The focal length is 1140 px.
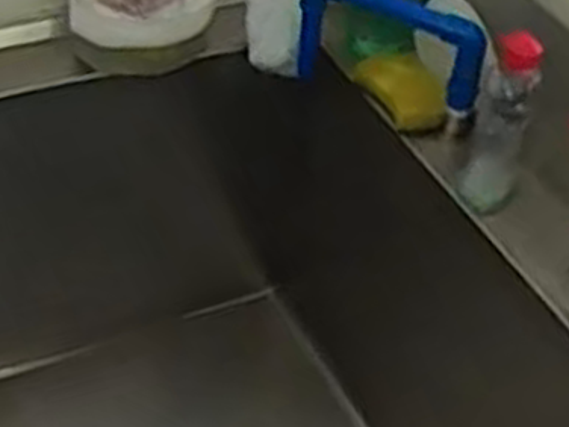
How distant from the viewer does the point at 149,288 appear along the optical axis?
1228 mm

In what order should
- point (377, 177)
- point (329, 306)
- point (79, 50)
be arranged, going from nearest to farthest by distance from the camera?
point (79, 50)
point (377, 177)
point (329, 306)

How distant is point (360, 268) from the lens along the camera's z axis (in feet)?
4.110

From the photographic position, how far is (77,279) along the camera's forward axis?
1182mm

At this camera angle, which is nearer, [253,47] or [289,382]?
[253,47]

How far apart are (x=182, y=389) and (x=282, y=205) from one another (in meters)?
0.243

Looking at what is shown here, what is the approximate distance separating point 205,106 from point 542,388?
49.0 centimetres

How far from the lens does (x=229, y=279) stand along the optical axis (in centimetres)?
125.6

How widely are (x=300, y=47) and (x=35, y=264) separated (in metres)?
0.344

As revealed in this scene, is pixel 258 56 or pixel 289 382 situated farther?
pixel 289 382

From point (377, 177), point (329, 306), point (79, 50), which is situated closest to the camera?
point (79, 50)

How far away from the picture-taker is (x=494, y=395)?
1.275 metres

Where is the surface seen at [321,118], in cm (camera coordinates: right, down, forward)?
(3.6, -9.2, 111.9)

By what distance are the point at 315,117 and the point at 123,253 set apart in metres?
0.248

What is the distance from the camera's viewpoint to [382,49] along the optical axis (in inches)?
43.89

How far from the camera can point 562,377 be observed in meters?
1.244

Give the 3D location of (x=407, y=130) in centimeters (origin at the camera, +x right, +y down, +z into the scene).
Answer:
(11.1, -7.4, 103.2)

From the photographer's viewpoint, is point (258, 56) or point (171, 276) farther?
point (171, 276)

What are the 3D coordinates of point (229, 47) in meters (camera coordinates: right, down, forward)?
(-0.053, -0.158, 1.091)

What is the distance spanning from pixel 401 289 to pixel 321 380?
147 millimetres

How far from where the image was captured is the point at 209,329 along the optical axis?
1279mm

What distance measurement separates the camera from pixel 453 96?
1.025 meters

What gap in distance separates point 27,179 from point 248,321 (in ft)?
1.085
